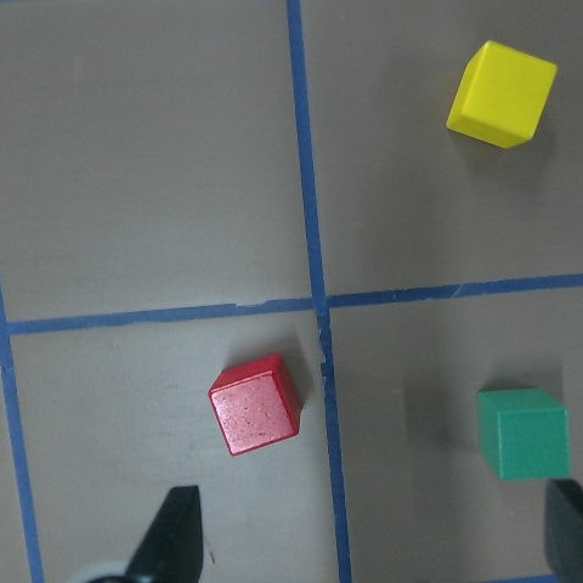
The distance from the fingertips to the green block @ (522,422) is 26 cm.
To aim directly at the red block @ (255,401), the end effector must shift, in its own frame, down.
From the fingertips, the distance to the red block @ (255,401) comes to 22 cm.
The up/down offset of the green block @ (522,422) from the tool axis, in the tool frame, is 5 cm down.
